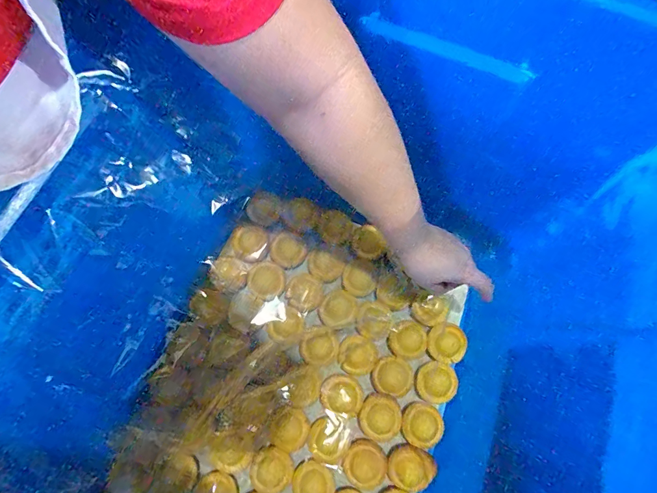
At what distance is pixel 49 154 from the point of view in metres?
0.224

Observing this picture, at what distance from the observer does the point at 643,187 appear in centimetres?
35.9

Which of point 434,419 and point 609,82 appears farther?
point 434,419

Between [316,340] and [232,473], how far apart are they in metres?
0.225

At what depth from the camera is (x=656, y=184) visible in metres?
0.350

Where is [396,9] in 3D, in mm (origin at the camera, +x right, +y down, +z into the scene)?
(58, -201, 315)

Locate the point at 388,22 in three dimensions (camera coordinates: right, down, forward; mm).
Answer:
(53, -197, 326)

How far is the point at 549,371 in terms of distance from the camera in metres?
0.538

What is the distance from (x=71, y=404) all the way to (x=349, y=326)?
38.7cm

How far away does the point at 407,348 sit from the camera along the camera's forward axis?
23.35 inches

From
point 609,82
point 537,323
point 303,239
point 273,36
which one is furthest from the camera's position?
point 303,239

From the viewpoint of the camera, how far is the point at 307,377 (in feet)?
1.913

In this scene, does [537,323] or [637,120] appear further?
[537,323]

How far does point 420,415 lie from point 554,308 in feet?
0.812

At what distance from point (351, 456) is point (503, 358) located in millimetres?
284

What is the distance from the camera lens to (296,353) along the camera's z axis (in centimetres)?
59.7

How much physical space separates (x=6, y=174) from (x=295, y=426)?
1.612 ft

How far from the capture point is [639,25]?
267 mm

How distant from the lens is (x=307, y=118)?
323 mm

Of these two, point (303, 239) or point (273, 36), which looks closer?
point (273, 36)

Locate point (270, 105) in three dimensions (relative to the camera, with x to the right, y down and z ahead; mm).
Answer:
(-51, -122, 318)

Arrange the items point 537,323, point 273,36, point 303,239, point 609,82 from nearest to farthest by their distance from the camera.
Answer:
1. point 273,36
2. point 609,82
3. point 537,323
4. point 303,239

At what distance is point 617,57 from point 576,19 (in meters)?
0.047
